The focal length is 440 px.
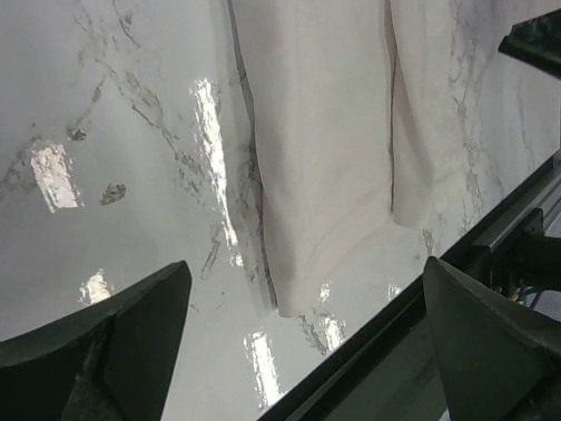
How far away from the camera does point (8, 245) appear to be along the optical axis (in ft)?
0.48

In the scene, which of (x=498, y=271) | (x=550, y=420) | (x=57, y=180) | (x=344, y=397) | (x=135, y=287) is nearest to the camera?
(x=550, y=420)

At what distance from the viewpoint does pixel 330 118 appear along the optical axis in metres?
0.25

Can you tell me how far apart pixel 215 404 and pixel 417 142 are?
0.21m

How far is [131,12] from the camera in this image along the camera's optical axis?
16.7 cm

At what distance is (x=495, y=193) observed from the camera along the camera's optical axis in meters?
0.46

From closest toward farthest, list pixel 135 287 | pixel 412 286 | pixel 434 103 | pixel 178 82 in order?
pixel 135 287 < pixel 178 82 < pixel 434 103 < pixel 412 286

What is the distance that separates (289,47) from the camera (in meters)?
0.20

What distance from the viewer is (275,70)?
0.656ft

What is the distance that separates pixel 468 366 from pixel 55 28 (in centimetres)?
16.4

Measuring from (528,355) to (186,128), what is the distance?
0.15 m

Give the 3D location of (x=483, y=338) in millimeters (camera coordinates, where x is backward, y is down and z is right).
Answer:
(-95, 29, 46)

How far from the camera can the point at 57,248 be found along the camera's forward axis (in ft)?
0.51

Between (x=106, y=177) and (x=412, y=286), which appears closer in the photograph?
(x=106, y=177)

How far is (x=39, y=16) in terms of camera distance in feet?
0.48

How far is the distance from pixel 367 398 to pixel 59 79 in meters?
0.27

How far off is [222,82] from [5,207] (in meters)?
0.10

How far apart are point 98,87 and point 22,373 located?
12.0cm

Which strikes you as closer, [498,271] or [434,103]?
[434,103]

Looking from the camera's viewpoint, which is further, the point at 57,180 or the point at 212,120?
the point at 212,120

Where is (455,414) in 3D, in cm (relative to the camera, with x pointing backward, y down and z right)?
(-11.4, 5.5, 4.8)

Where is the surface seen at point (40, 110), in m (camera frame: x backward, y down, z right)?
(-0.149, -0.033, -0.079)

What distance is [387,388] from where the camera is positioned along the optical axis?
0.33m
